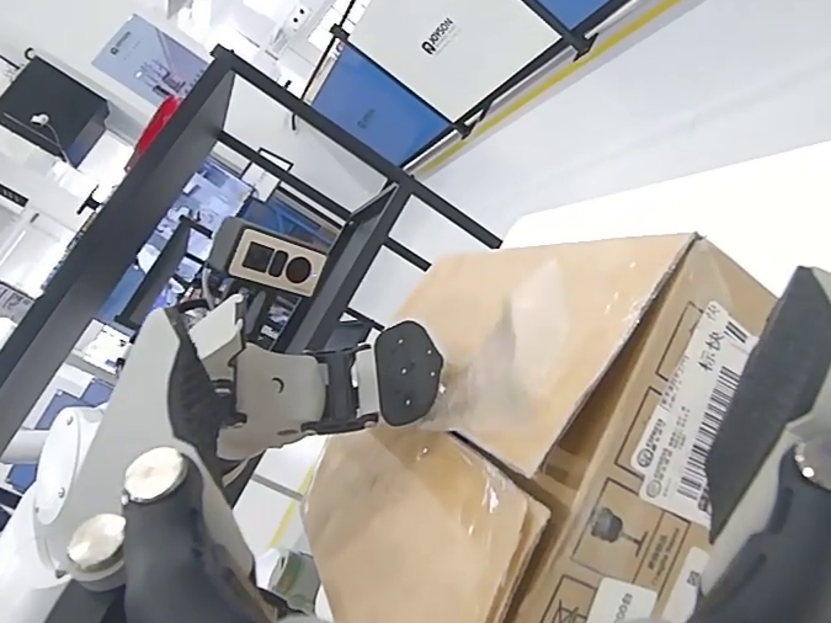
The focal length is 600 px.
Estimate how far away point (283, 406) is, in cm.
32.0
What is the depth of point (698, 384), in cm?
24.4
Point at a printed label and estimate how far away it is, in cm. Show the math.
Position in the image: (681, 431)
Edges: (667, 509), (718, 302)
Size in the image = sqrt((718 - 667)^2 + (509 - 302)^2) = 213 px
Actual size: about 8.5 cm
Depth = focal length * actual size / size in the image = 600 * 8.5 / 213 = 23.9 cm
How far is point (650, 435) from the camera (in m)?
0.234
